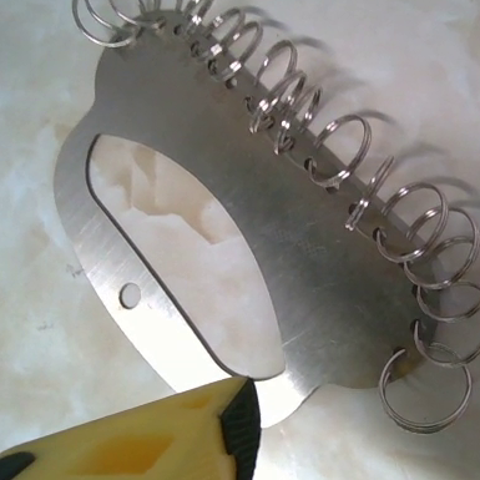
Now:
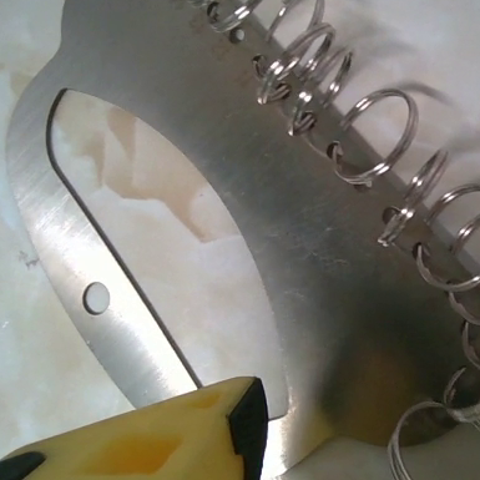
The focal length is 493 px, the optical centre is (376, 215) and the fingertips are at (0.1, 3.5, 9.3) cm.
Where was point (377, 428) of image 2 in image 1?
[355, 375]
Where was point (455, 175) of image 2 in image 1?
[404, 176]
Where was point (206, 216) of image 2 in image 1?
[214, 223]
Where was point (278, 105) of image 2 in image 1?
[266, 132]
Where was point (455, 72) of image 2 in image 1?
[398, 99]
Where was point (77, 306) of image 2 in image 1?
[115, 303]
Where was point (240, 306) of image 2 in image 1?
[243, 290]
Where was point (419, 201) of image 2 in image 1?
[373, 193]
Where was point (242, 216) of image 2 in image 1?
[242, 220]
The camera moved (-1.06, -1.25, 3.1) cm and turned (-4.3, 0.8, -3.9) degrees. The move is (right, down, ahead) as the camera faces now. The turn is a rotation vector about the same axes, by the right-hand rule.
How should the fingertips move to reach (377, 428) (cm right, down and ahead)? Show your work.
In image 1: (355, 375)
Lens distortion: small
Corrected for the turn = (355, 375) rotated by (4.3, -0.8, 3.9) degrees = (339, 333)
Shift in y = 333 − 428 = -95 px
Pixels from centre = 333 − 215 = 118 px
Depth = (focal length × move down − pixels from centre × move ahead) ÷ shift = (493 × (-1.25) − 118 × 3.1) ÷ (-95) = (-616.25 − 365.8) ÷ (-95) = -982.05 ÷ (-95) = 10.3 cm
Right of the camera = (x − centre x) × depth ÷ focal length = (377 − 376) × 10.3 ÷ 493 = 0.0 cm
Down from the camera = (y − centre y) × depth ÷ focal length = (428 − 215) × 10.3 ÷ 493 = 4.5 cm
From the fingertips = (right, down, depth) − fingertips = (0.0, 4.5, 10.3) − (0.1, 3.5, 9.3) = (-0.1, 1.0, 1.0) cm
Between the fingers? maybe
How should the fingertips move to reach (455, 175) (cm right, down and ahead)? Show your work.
In image 1: (404, 176)
Lens distortion: small
Corrected for the turn = (404, 176) rotated by (4.3, -0.8, 3.9) degrees = (401, 140)
Shift in x = 401 − 455 = -54 px
Pixels from centre = 401 − 376 = 25 px
Depth = (focal length × move right − pixels from centre × move ahead) ÷ shift = (493 × (-1.06) − 25 × 3.1) ÷ (-54) = (-522.58 − 77.5) ÷ (-54) = -600.08 ÷ (-54) = 11.1 cm
Right of the camera = (x − centre x) × depth ÷ focal length = (455 − 376) × 11.1 ÷ 493 = 1.8 cm
Down from the camera = (y − centre y) × depth ÷ focal length = (175 − 215) × 11.1 ÷ 493 = -0.9 cm
From the fingertips = (right, down, depth) − fingertips = (1.8, -0.9, 11.1) − (0.1, 3.5, 9.3) = (1.7, -4.4, 1.8) cm
Between the fingers? no
